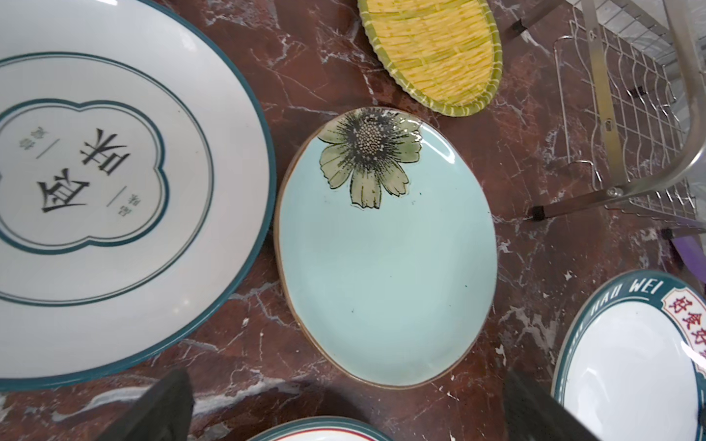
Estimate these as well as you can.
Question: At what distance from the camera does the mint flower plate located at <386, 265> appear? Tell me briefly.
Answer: Approximately 264 millimetres.

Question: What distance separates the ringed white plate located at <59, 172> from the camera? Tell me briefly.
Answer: Looks like 176 millimetres.

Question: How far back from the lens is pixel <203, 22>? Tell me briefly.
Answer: I'd say 230 millimetres.

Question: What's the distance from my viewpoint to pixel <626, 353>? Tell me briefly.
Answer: About 275 millimetres.

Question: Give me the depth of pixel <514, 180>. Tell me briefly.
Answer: Close to 366 millimetres.

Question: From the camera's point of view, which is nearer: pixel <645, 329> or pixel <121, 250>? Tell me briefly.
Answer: Pixel <121, 250> is nearer the lens.

